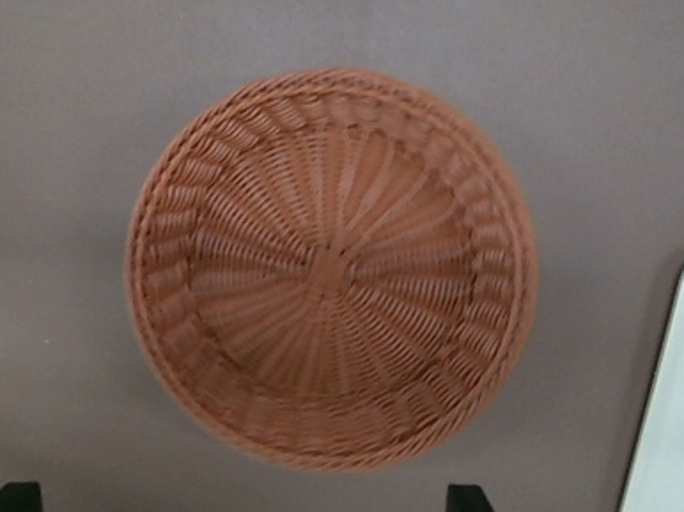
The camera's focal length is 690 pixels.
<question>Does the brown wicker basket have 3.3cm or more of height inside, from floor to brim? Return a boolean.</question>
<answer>True</answer>
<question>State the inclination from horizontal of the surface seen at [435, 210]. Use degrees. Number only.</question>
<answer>6</answer>
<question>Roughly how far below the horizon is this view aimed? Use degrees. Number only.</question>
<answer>80</answer>
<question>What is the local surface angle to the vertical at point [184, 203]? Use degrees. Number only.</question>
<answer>34</answer>
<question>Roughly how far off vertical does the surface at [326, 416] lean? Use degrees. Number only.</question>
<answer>41</answer>
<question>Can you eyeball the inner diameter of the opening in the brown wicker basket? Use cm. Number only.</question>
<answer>27.5</answer>
